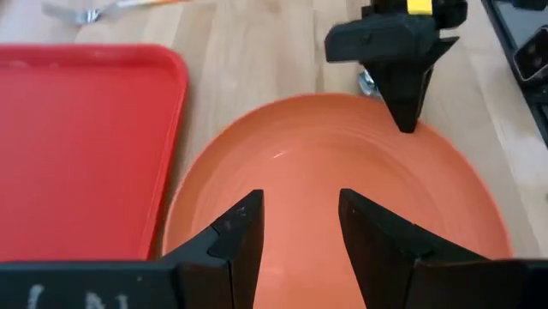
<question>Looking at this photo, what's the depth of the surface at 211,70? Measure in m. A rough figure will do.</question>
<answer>Somewhere near 0.35 meters.</answer>
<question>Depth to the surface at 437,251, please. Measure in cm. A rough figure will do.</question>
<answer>6 centimeters from the camera.</answer>
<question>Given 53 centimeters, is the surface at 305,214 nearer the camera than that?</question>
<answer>Yep.</answer>
